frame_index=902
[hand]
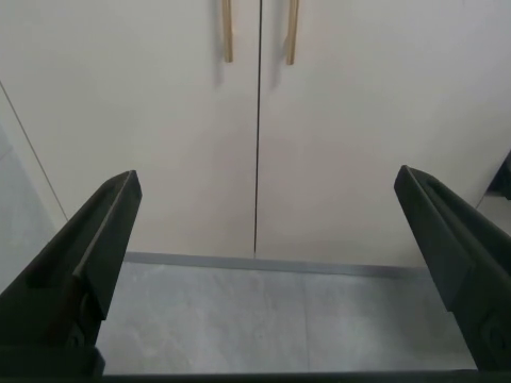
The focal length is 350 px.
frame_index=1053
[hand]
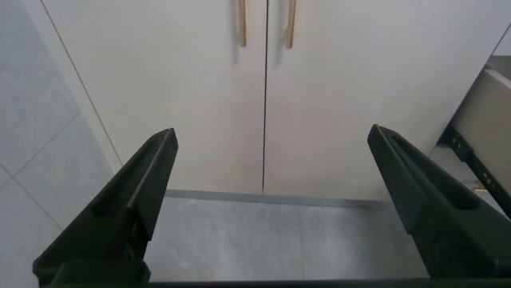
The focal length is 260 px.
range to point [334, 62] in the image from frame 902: 18.0 inches
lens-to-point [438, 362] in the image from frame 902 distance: 28.1 inches
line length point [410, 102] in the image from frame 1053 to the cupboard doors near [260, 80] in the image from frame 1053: 12.0 inches
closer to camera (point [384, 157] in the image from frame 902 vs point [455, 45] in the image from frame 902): Point [455, 45] in the image from frame 902
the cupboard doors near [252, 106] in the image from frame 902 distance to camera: 19.9 inches
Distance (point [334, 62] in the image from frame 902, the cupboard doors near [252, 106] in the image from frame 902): 5.1 inches
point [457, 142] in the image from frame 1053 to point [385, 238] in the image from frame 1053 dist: 14.3 inches
